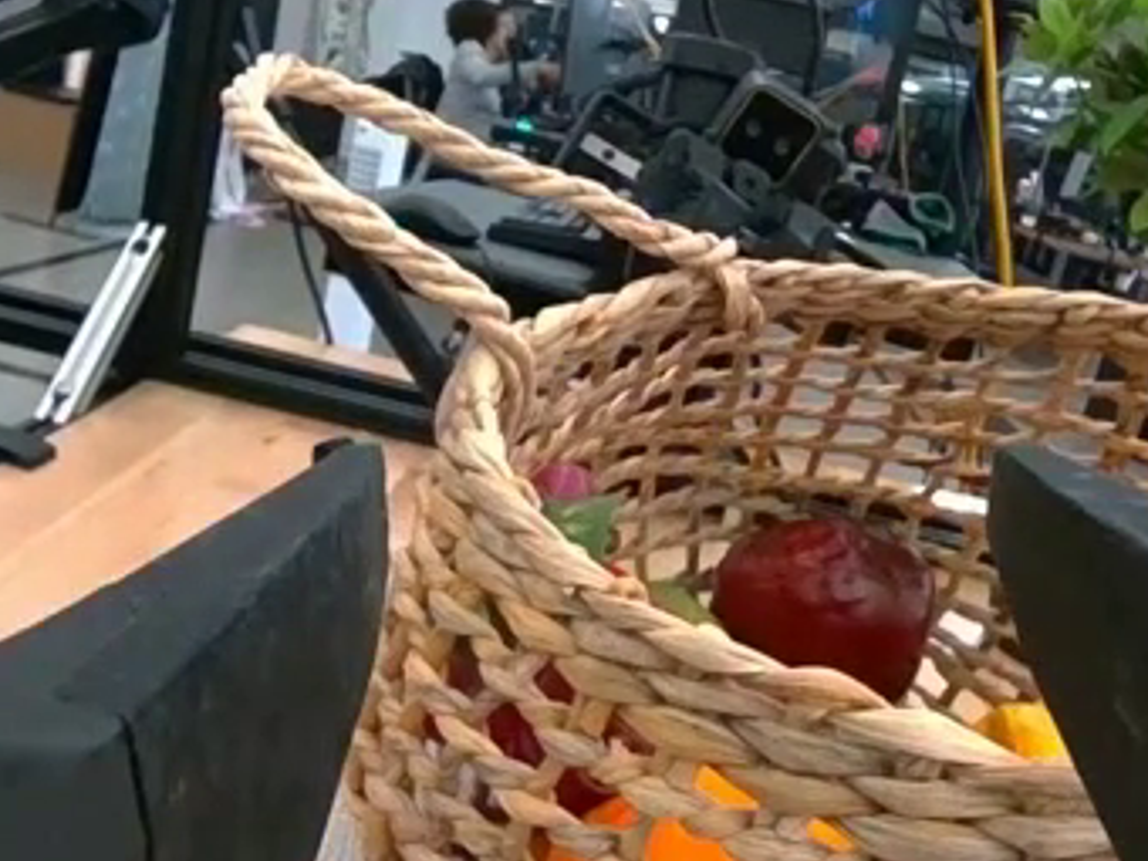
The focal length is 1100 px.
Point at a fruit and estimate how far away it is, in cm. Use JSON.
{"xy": [825, 589], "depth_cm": 42.2}
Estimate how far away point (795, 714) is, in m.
0.183
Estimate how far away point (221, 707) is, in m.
0.067
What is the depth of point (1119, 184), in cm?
61.4
